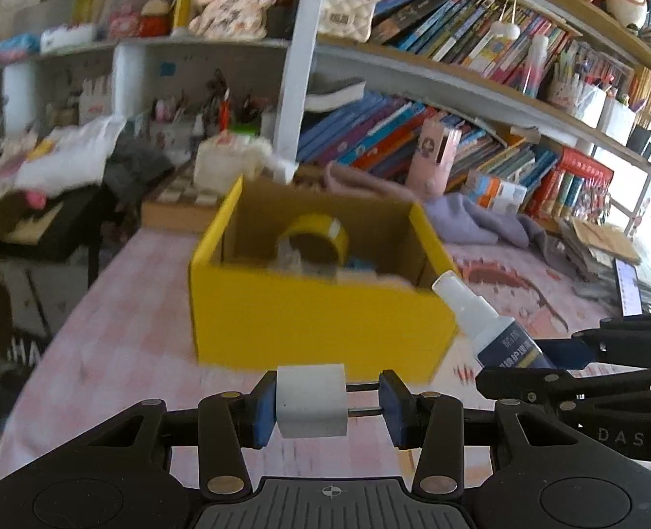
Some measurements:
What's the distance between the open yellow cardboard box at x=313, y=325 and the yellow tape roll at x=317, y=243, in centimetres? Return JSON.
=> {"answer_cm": 18.0}
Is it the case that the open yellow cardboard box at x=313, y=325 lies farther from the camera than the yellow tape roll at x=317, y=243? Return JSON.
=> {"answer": false}
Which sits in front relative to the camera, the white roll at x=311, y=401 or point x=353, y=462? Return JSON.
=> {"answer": "white roll at x=311, y=401"}
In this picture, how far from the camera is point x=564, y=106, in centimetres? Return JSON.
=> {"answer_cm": 61.9}
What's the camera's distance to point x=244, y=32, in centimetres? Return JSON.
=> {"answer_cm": 55.4}
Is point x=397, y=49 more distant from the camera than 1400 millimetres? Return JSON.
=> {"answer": false}
